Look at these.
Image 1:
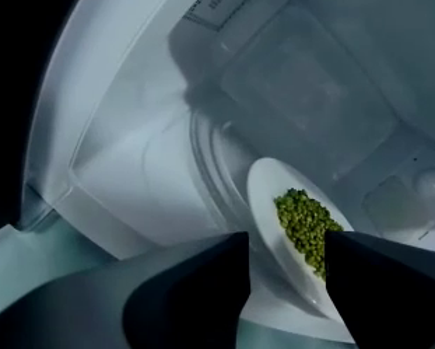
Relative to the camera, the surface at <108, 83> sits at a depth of 6.9 centimeters.
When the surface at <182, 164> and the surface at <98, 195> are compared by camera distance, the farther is the surface at <182, 164>.
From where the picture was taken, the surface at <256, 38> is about 25.3 centimeters away.
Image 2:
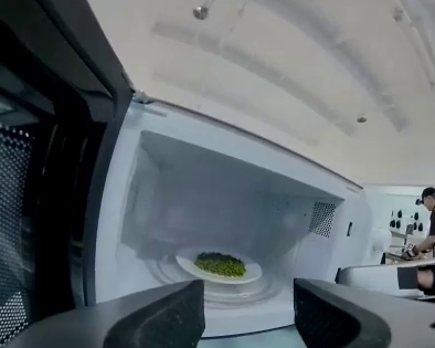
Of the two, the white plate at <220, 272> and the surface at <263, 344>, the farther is the white plate at <220, 272>.
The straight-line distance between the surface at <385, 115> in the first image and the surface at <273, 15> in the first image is 24.6 centimeters.
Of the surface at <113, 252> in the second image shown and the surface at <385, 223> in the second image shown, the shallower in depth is the surface at <113, 252> in the second image shown.
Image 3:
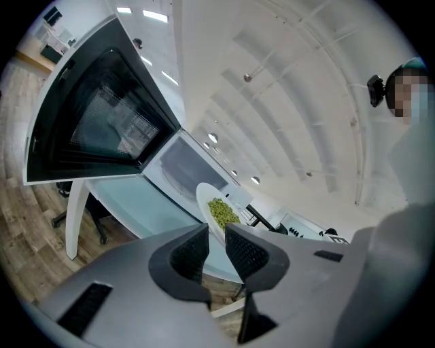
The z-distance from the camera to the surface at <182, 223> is 34.7 centimeters.
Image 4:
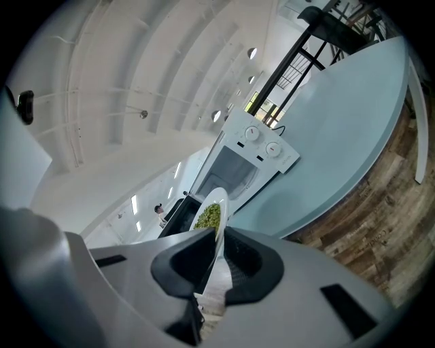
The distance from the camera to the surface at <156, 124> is 299.7 centimeters.
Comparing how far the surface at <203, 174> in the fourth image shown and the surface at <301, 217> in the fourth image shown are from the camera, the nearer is the surface at <301, 217> in the fourth image shown.
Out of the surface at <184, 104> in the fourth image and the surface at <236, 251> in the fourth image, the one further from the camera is the surface at <184, 104> in the fourth image.
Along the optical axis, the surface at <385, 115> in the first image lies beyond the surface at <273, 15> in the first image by 4.0 centimeters.
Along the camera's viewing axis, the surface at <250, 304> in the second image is 17.9 centimeters out.
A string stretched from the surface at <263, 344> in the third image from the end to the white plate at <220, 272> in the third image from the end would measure 12.7 centimeters.
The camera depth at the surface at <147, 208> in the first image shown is 11.7 centimeters.
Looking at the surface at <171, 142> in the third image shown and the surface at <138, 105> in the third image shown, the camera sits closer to the surface at <138, 105> in the third image shown.
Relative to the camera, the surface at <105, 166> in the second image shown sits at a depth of 12.4 centimeters.
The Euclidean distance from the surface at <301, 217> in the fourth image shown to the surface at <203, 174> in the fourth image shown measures 34.8 centimeters.
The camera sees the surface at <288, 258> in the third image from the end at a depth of 28.1 centimeters.
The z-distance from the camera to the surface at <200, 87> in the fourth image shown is 344.3 centimeters.
